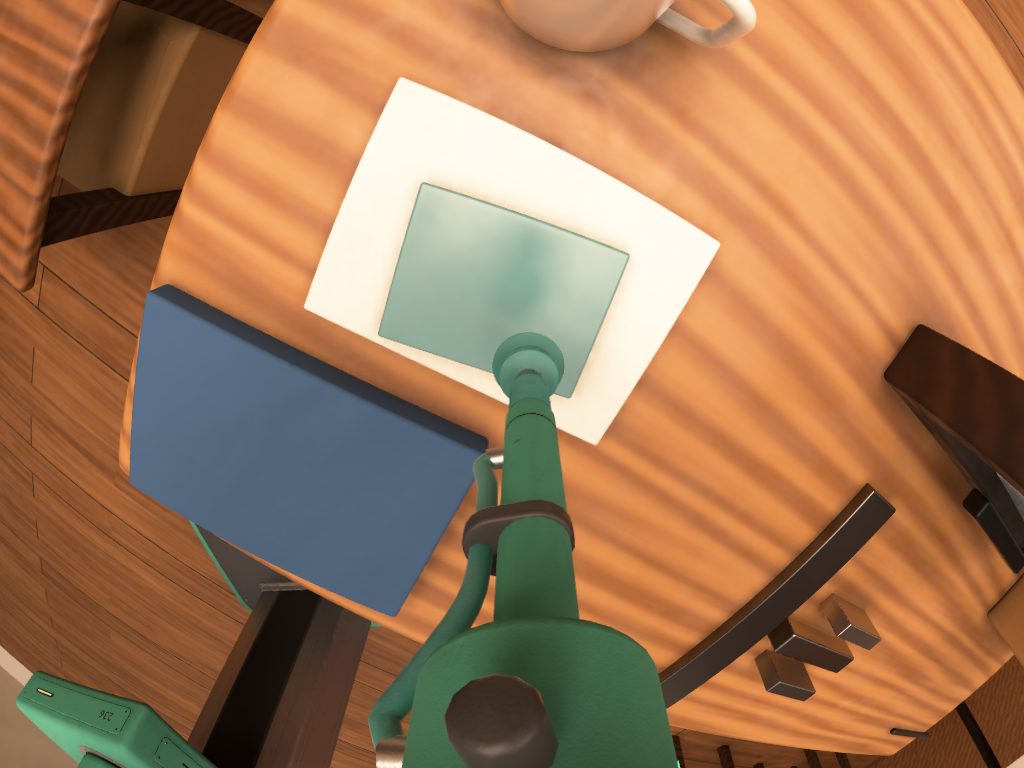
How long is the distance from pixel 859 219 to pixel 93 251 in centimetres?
155.8

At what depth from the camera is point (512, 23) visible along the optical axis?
0.809 feet

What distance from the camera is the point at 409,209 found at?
11.26 inches

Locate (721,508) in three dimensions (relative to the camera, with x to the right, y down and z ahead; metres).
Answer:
(0.168, 0.100, 0.376)

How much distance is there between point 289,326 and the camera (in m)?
0.33

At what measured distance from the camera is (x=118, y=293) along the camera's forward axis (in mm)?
1047

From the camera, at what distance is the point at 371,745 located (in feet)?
6.05

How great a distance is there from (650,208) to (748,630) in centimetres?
40.1

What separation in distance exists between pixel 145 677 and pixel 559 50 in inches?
118.47

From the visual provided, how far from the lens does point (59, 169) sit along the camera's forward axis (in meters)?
0.68

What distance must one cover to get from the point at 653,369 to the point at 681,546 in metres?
0.16

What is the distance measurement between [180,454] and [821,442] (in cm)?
50.8

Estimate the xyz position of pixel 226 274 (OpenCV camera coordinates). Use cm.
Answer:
(-20.0, -7.7, 31.0)

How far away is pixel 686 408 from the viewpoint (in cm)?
34.2

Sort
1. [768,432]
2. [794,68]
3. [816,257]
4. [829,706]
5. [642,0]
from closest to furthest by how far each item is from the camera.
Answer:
[642,0] → [794,68] → [816,257] → [768,432] → [829,706]

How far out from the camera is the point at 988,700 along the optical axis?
1705 mm

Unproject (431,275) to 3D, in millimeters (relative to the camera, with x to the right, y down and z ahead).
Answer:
(-48, -64, 294)

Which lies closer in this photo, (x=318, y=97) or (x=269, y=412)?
(x=318, y=97)

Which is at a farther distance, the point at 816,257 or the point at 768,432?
the point at 768,432

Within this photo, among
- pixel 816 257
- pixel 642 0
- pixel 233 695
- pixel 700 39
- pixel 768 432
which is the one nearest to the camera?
pixel 642 0

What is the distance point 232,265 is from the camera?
12.11 inches

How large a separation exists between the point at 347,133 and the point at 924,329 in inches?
17.04
